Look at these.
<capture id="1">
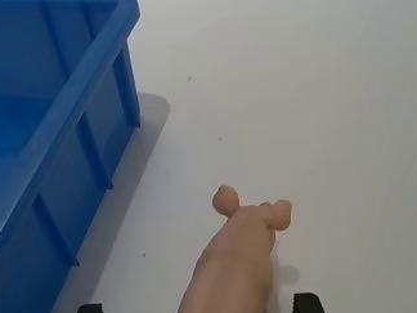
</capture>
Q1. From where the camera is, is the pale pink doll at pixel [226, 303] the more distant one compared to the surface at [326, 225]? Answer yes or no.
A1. no

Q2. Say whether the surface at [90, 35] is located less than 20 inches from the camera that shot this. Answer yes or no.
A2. yes

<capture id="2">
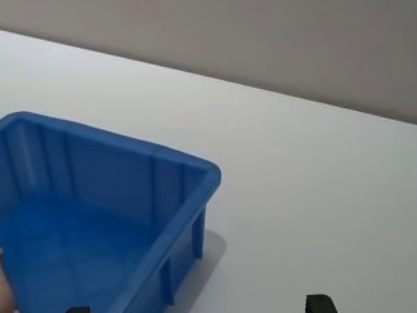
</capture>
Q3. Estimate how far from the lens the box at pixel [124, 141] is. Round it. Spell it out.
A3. fourteen inches

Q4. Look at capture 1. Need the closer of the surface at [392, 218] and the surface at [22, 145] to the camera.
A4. the surface at [392, 218]

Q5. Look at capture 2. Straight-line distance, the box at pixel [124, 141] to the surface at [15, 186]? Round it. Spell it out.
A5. four inches

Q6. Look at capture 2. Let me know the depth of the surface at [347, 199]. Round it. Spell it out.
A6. seventeen inches

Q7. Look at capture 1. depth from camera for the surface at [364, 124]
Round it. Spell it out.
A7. eleven inches

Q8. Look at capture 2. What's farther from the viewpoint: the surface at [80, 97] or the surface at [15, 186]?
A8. the surface at [80, 97]

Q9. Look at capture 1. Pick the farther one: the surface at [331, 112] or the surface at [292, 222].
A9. the surface at [331, 112]

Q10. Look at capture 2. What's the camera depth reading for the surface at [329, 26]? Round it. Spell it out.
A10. twenty-one inches

